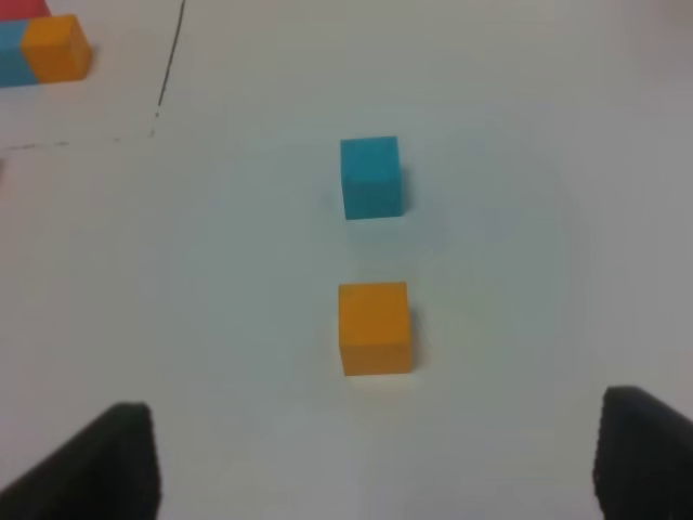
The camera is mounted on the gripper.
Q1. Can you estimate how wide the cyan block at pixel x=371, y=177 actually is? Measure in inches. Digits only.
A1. 1.6

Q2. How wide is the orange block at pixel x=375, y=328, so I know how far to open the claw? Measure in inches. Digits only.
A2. 1.6

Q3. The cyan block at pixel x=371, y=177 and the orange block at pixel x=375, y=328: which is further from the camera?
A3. cyan block

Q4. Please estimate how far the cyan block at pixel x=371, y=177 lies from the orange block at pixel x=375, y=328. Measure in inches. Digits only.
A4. 4.6

